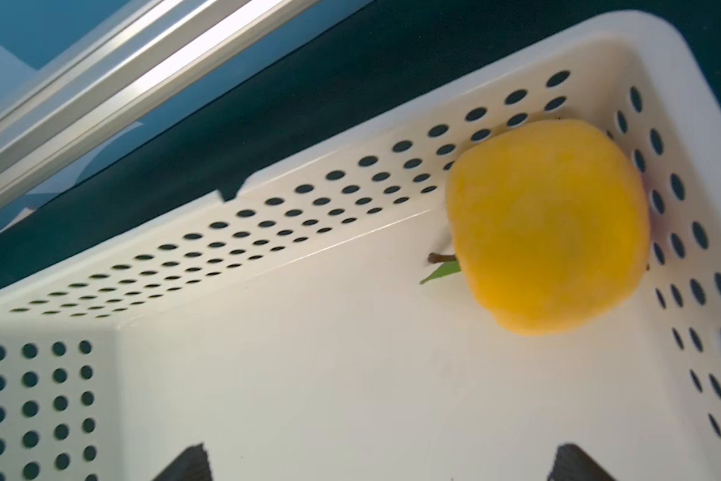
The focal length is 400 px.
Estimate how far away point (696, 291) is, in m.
0.135
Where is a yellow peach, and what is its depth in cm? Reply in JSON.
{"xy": [548, 230], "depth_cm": 13.2}
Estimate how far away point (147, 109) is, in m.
0.217
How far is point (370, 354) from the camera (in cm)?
21.1
